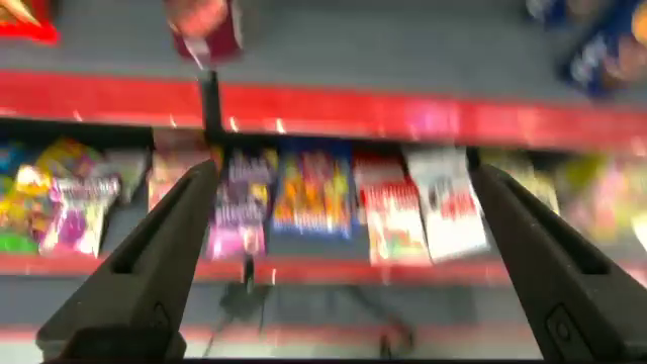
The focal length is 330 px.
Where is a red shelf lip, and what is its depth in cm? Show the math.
Position in the image: (137, 101)
Edge pixels: (100, 124), (103, 76)
Apparent size = sqrt((103 - 100)^2 + (124 - 76)^2) = 48 px
Actual size: about 4.5 cm
Distance from the camera = focal length * actual size / apparent size = 330 * 4.5 / 48 = 30.9 cm
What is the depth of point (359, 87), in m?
0.310
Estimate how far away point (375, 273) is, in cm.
67.0
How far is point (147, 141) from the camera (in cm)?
75.4
